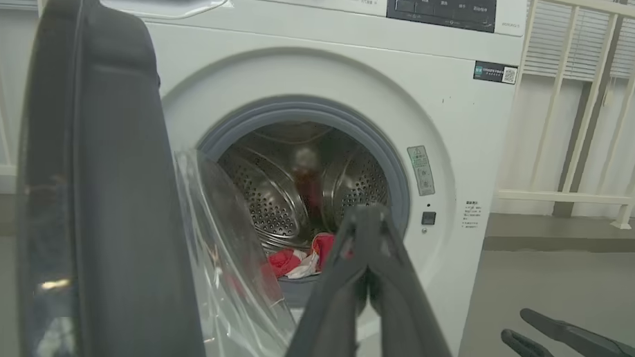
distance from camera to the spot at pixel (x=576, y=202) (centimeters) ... 167
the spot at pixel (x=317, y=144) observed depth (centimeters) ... 85
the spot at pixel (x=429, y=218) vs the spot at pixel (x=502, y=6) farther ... spot at pixel (x=429, y=218)
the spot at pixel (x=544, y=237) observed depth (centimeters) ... 143
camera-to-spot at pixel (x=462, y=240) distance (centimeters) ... 51
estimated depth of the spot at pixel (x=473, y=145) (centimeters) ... 47
